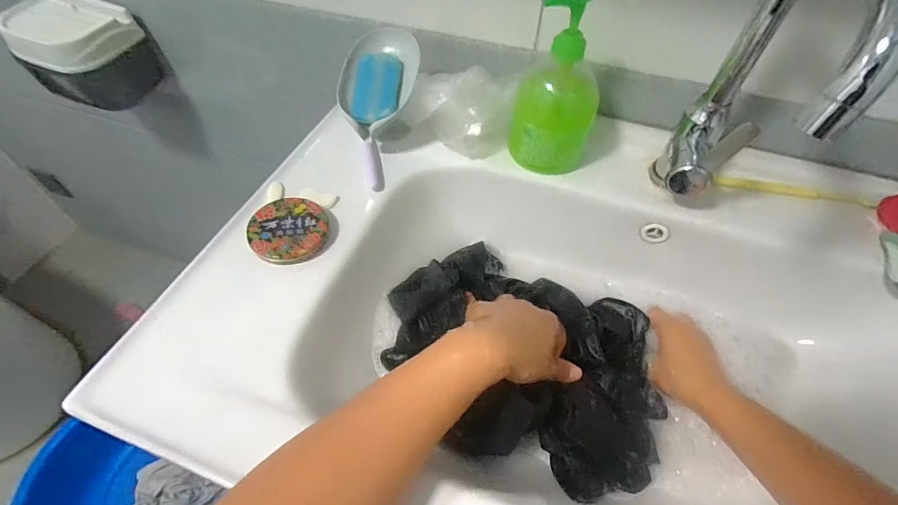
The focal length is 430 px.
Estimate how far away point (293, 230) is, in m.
0.396
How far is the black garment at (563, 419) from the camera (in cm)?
40.8
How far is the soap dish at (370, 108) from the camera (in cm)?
45.5
